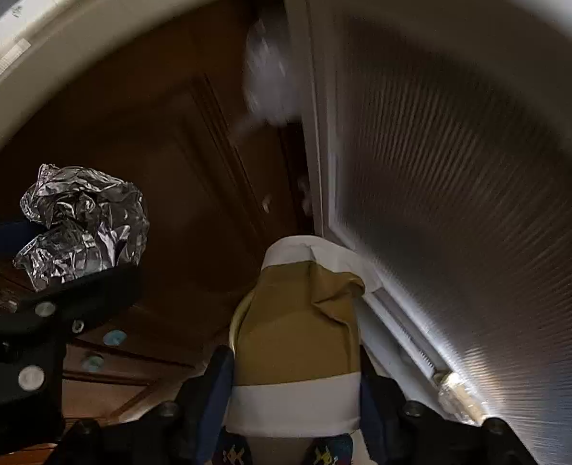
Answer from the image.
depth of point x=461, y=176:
0.15 meters.
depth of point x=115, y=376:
0.42 meters.
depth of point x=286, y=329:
0.11 meters.
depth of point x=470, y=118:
0.12 meters.
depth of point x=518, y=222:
0.12 meters.
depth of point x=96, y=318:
0.09 meters.
